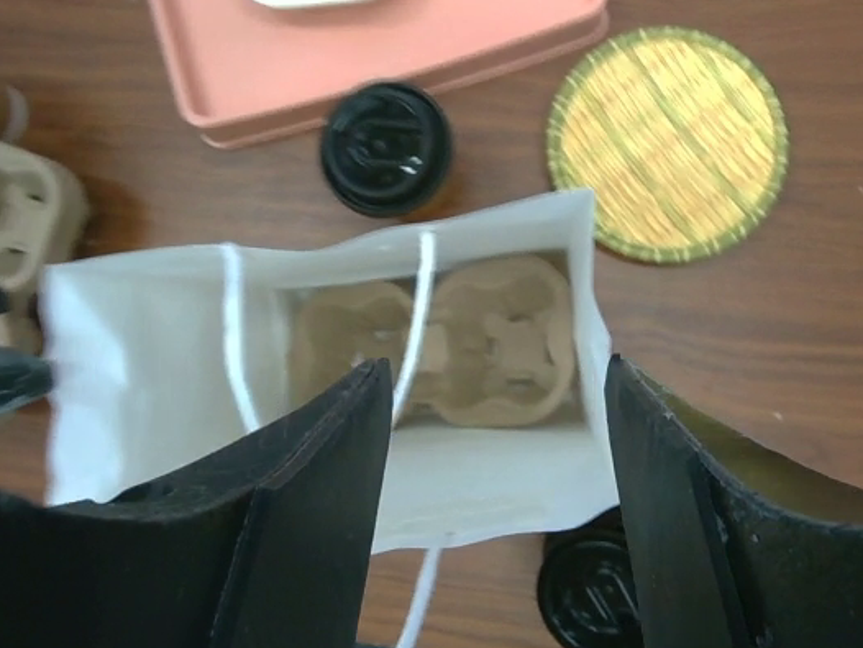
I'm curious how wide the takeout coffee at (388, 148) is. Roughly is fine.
Around 3 inches, I'd say.
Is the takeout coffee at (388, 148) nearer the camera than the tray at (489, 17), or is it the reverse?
Should be the takeout coffee.
